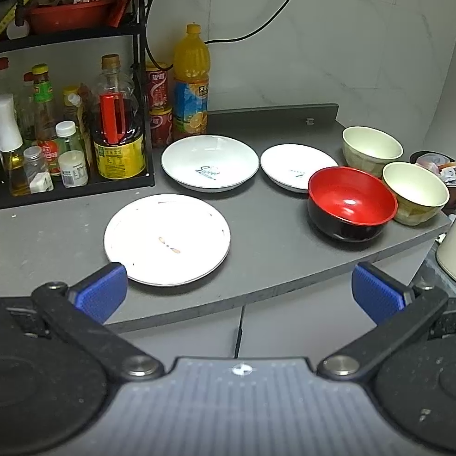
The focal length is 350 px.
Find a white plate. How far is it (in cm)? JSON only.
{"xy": [167, 240], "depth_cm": 53.7}
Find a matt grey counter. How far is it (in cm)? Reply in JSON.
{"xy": [273, 244], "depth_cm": 56.4}
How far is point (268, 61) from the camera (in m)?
0.825
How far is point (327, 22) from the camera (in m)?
0.819
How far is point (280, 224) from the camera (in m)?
0.606
